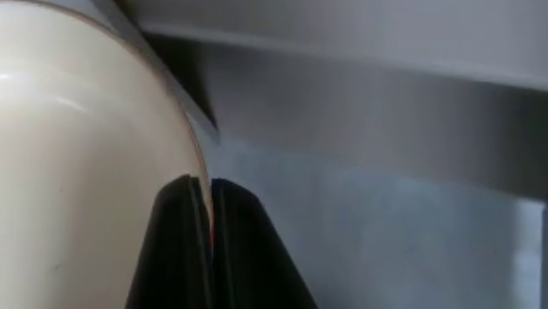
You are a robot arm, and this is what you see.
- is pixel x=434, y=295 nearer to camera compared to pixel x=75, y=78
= No
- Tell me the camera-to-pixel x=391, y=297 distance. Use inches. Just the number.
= 30
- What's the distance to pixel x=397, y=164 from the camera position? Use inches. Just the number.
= 29
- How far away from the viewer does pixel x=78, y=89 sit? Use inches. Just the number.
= 7
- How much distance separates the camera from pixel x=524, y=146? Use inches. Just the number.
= 26
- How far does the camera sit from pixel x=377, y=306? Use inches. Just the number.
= 30
